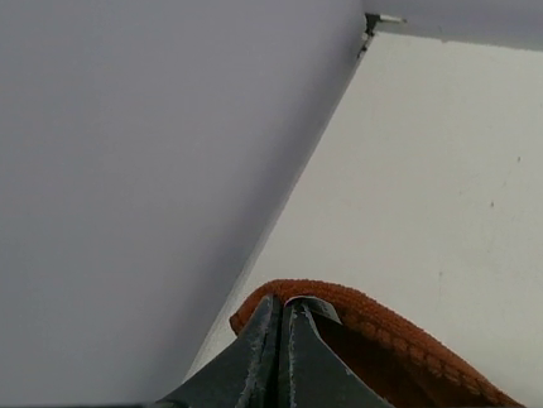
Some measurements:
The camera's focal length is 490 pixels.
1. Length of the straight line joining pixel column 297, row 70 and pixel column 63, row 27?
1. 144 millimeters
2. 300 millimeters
2.
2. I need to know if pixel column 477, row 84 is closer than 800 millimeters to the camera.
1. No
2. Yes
2.
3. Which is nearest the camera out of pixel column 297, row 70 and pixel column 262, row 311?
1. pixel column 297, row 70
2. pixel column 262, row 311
2.
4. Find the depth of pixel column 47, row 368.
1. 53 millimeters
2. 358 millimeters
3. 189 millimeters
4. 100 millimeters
2.
